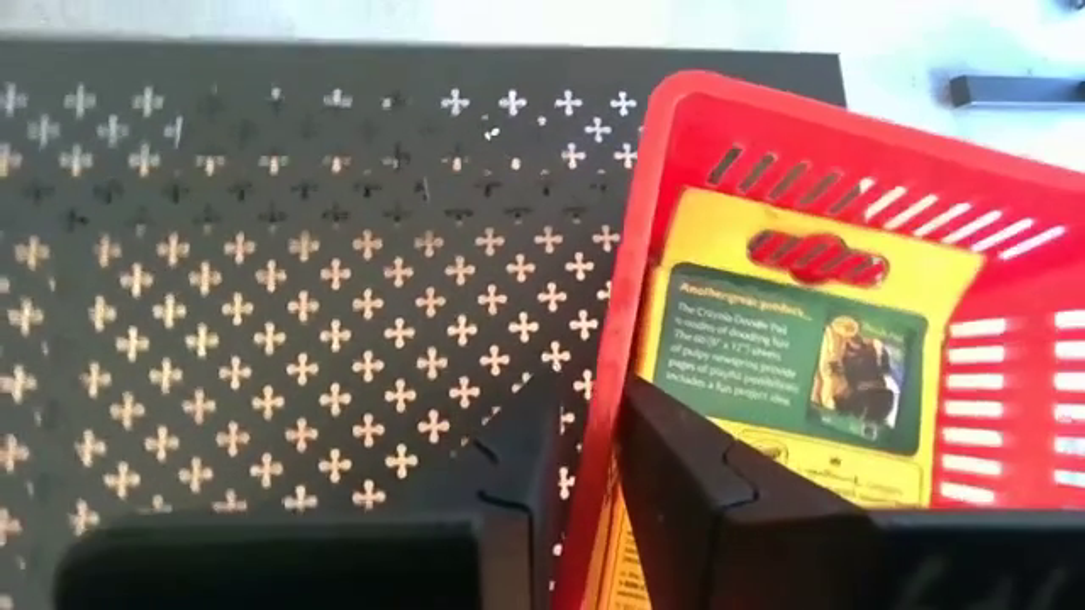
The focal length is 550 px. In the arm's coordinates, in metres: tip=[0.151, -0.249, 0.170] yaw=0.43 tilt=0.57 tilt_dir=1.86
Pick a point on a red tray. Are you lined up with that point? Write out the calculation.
Red tray: at (797, 255)
Spot straight below the gripper: (570, 398)
Gap right in the picture: about 0.051 m
Gap up in the picture: about 0.033 m
Picture right, in the arm's axes = (cos(yaw), sin(yaw)) = (cos(0.43), sin(0.43)) = (0.909, 0.417)
Picture up, in the arm's axes = (-sin(yaw), cos(yaw)) = (-0.417, 0.909)
Move = gap right * picture right + gap up * picture up = 0.051 * (0.909, 0.417) + 0.033 * (-0.417, 0.909) = (0.033, 0.051) m
New position = tip + move = (0.151, -0.249) + (0.033, 0.051) = (0.184, -0.198) m
Distance to move = sqrt(0.033^2 + 0.051^2) = 0.061 m
Lined up (within 0.02 m)? 0.061 >= 0.02, so no
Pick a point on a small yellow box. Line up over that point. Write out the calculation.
Small yellow box: at (797, 366)
Spot straight below the gripper: (570, 398)
Gap right in the picture: about 0.052 m
Gap up in the picture: about 0.007 m
Picture right, in the arm's axes = (cos(yaw), sin(yaw)) = (cos(0.43), sin(0.43)) = (0.909, 0.417)
Picture up, in the arm's axes = (-sin(yaw), cos(yaw)) = (-0.417, 0.909)
Move = gap right * picture right + gap up * picture up = 0.052 * (0.909, 0.417) + 0.007 * (-0.417, 0.909) = (0.044, 0.028) m
New position = tip + move = (0.151, -0.249) + (0.044, 0.028) = (0.195, -0.221) m
Distance to move = sqrt(0.044^2 + 0.028^2) = 0.052 m
Lined up before moving (within 0.02 m)? 0.052 >= 0.02, so no
